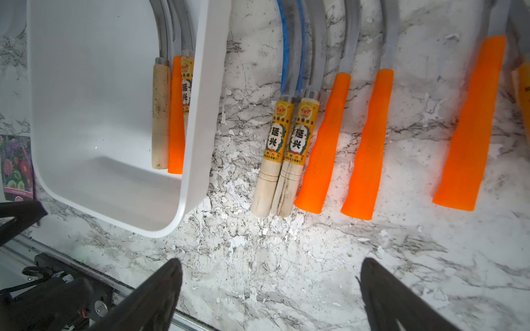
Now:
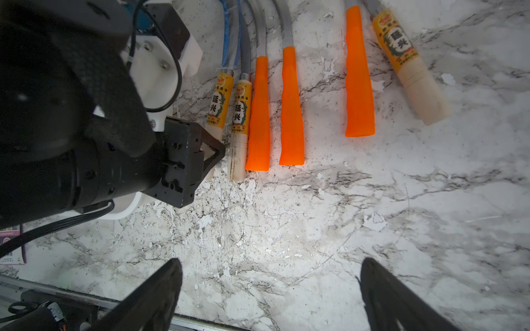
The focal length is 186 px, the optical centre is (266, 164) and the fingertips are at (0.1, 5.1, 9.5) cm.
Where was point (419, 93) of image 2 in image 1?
out of view
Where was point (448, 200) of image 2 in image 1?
out of view
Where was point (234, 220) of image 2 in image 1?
[271, 250]
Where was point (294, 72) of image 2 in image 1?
[386, 106]
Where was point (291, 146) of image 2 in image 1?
[361, 198]
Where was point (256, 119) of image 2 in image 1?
[319, 151]
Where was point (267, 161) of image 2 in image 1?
[323, 201]
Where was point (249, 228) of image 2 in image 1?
[287, 262]
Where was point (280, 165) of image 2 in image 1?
[340, 212]
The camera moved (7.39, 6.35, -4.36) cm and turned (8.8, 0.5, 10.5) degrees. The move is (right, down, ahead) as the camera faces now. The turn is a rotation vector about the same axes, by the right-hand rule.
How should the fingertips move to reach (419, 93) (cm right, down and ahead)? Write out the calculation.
Match in image 1: out of view, so can't triangulate
Depth by eye ~ 18.8 cm
Right of the camera ~ 15.6 cm
Down from the camera ~ -6.7 cm
Offset = (right, down, depth) - fingertips = (15.6, -6.7, 18.8) - (0.1, 5.1, 9.5) = (15.5, -11.8, 9.3) cm
Would closing now pinch that exact spot? no
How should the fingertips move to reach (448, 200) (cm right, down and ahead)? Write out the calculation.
Match in image 1: out of view, so can't triangulate
Depth by eye ~ 20.6 cm
Right of the camera ~ 20.2 cm
Down from the camera ~ 3.8 cm
Offset = (right, down, depth) - fingertips = (20.2, 3.8, 20.6) - (0.1, 5.1, 9.5) = (20.1, -1.3, 11.1) cm
Would closing now pinch that exact spot? no
